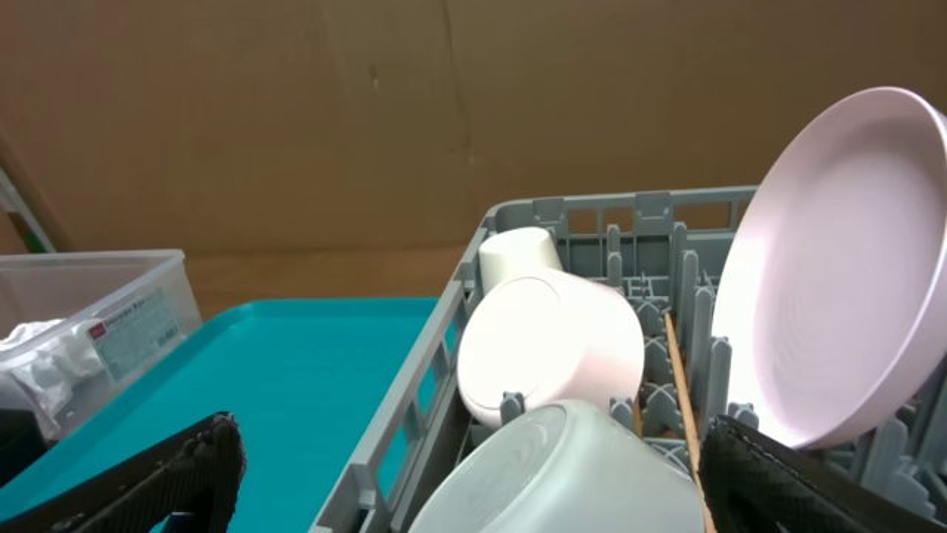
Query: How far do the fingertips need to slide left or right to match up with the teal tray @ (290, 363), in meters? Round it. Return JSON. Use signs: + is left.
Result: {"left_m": 0.17}
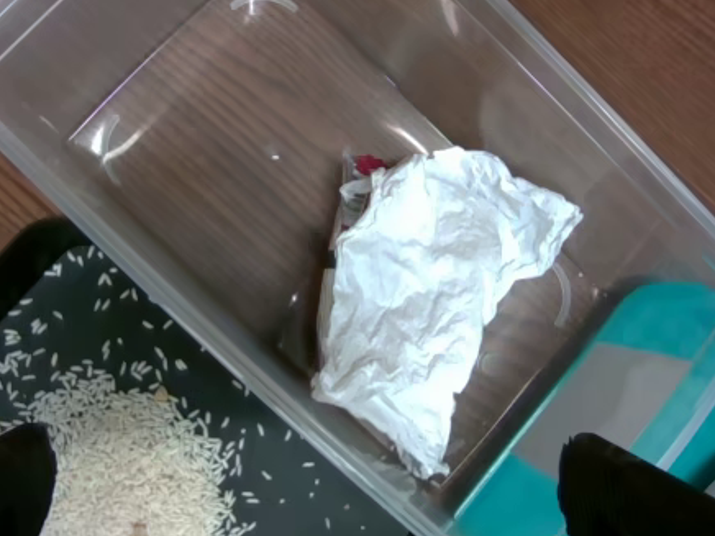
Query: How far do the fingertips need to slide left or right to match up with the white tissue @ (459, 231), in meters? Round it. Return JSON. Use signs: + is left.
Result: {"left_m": -0.08}
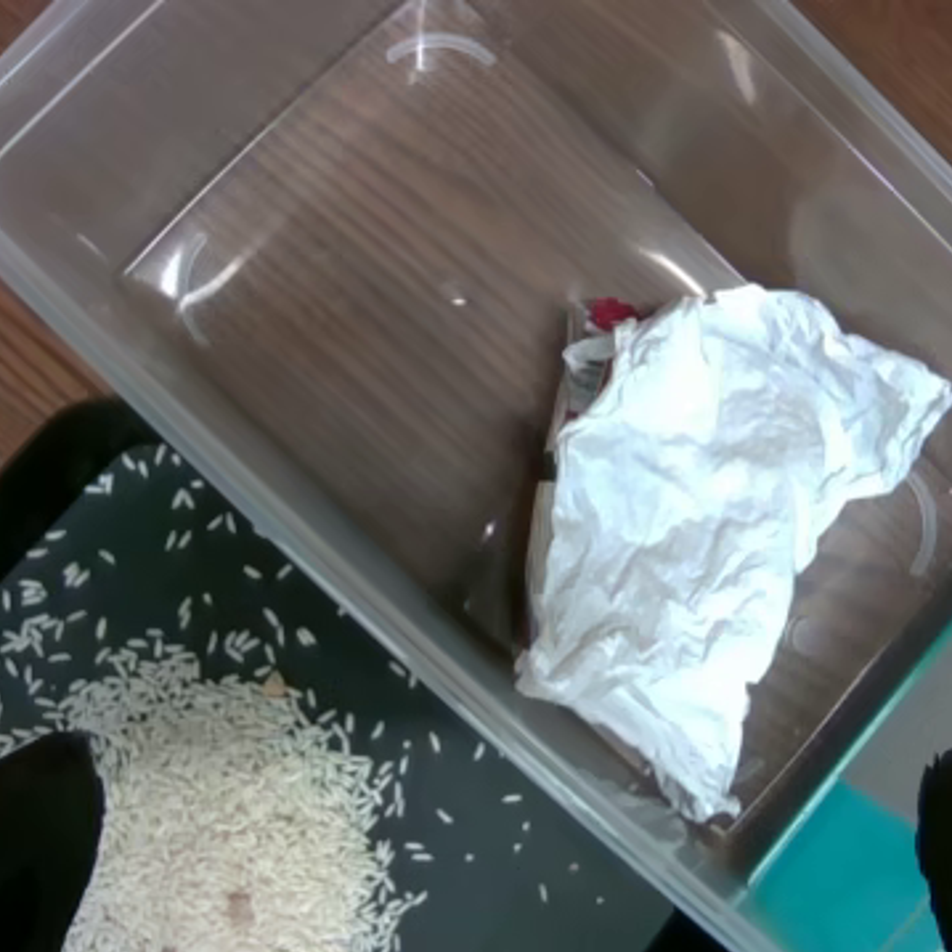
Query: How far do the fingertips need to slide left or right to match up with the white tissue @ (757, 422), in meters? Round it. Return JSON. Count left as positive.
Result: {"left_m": -0.08}
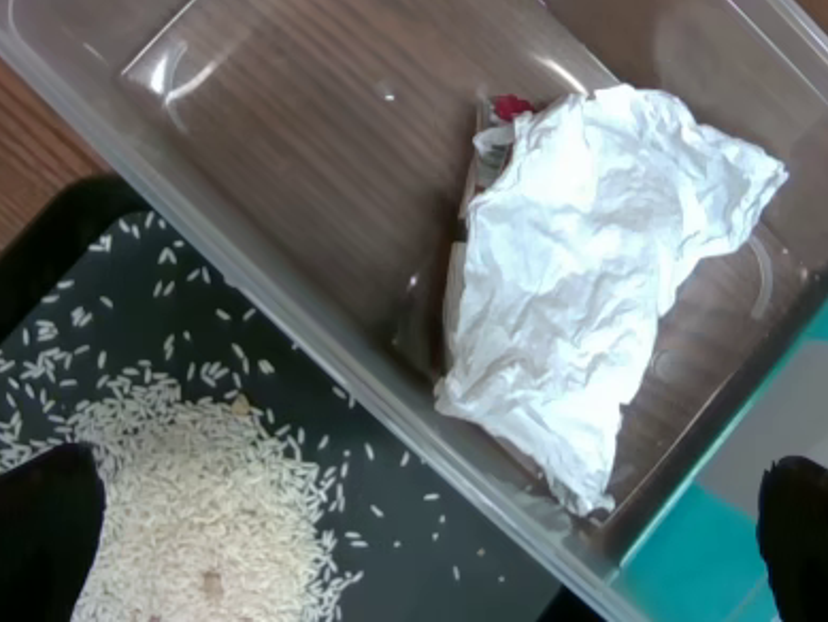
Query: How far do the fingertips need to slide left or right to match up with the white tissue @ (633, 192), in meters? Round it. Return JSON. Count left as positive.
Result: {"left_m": -0.08}
